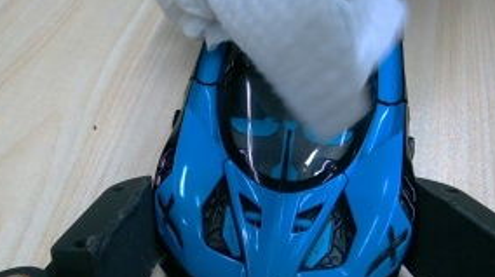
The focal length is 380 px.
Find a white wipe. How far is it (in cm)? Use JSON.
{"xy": [314, 23], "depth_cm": 8.0}
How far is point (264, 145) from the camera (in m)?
0.091
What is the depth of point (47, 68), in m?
0.149
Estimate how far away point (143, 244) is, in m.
0.082
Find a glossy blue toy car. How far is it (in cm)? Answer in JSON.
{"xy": [284, 211], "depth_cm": 8.5}
